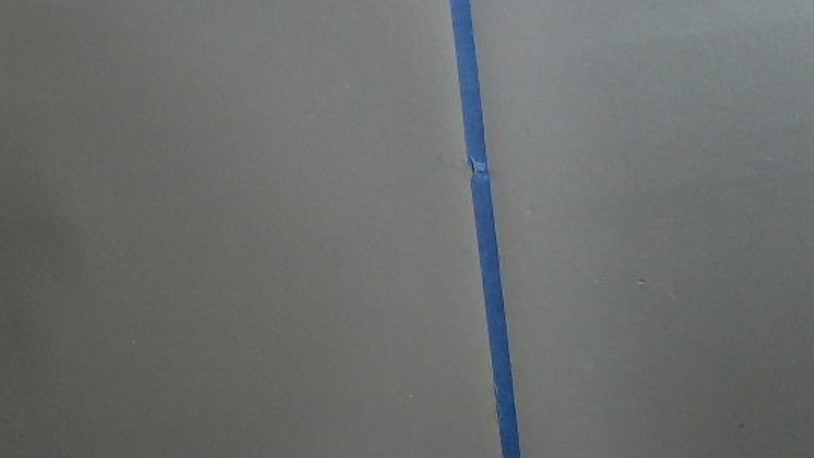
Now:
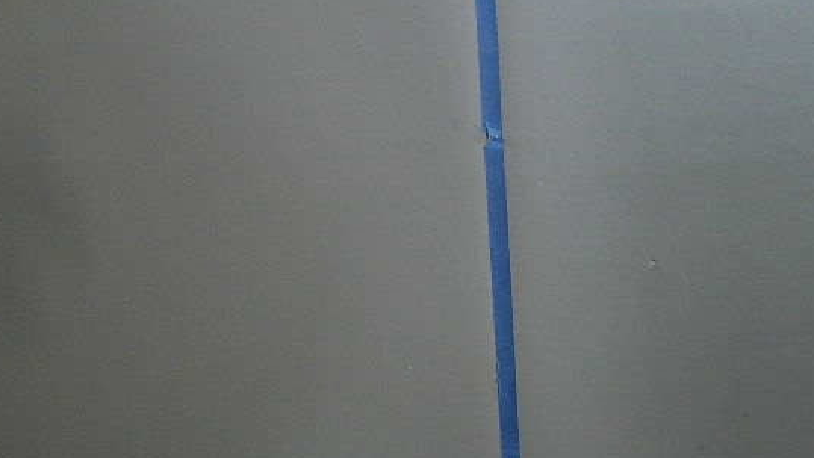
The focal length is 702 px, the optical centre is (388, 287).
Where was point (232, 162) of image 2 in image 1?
[230, 207]
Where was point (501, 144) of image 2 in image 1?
[487, 176]
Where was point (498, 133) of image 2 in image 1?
[483, 166]
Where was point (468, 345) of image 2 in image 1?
[466, 371]
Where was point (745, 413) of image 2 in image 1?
[741, 424]
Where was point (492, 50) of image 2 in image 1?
[473, 87]
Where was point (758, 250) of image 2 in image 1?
[743, 264]
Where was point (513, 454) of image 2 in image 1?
out of view
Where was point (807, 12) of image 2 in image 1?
[775, 34]
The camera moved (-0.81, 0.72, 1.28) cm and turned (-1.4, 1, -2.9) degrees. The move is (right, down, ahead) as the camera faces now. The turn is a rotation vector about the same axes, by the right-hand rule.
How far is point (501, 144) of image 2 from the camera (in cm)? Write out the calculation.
In image 1: (487, 176)
Lens distortion: small
With the camera's turn undone = (487, 176) rotated by (1.4, -1, 2.9) degrees = (481, 163)
Disparity in x = 481 - 501 = -20 px
Pixels from centre = 481 - 388 = 93 px
Depth = (focal length * move right - pixels from centre * move ahead) / disparity = (702 * (-0.81) - 93 * 1.28) / (-20) = (-568.62 - 119.04) / (-20) = -687.66 / (-20) = 34.4 cm
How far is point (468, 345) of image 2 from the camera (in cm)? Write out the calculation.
In image 1: (466, 371)
Lens distortion: small
With the camera's turn undone = (466, 371) rotated by (1.4, -1, 2.9) degrees = (450, 357)
Disparity in x = 450 - 468 = -18 px
Pixels from centre = 450 - 388 = 62 px
Depth = (focal length * move right - pixels from centre * move ahead) / disparity = (702 * (-0.81) - 62 * 1.28) / (-18) = (-568.62 - 79.36) / (-18) = -647.98 / (-18) = 36.0 cm
